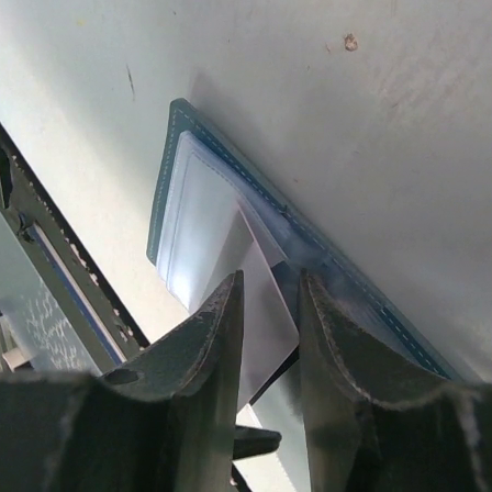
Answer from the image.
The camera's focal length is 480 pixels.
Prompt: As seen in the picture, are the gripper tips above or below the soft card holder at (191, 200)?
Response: Below.

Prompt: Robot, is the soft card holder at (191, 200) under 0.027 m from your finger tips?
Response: Nope.

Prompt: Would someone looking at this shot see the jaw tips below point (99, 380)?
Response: Nope.

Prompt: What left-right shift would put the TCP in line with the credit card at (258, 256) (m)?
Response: Left 0.004 m.

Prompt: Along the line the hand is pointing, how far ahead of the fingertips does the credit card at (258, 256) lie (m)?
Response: 0.009 m.

